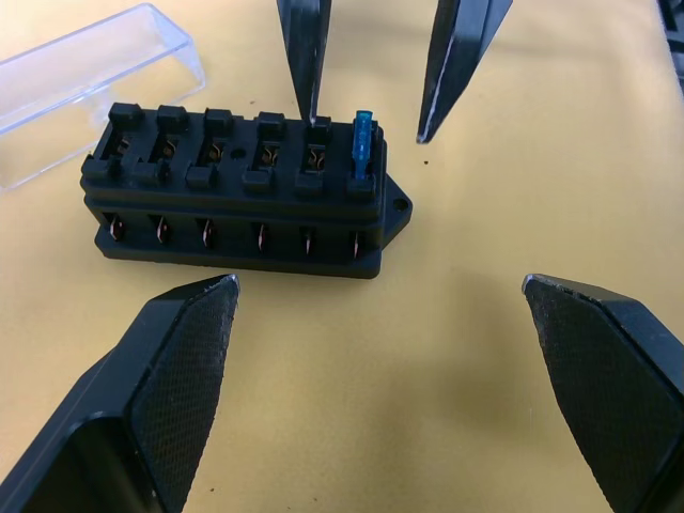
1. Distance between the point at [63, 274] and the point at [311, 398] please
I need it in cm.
It's about 9.1 cm.
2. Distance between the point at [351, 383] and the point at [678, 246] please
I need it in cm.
It's about 12.2 cm.
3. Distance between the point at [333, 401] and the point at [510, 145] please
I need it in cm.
It's about 11.9 cm.
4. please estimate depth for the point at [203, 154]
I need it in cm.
The camera is 12.7 cm from the point at [203, 154].
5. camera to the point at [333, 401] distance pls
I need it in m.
Around 0.113 m.
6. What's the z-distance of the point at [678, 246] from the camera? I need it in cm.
It's 14.2 cm away.
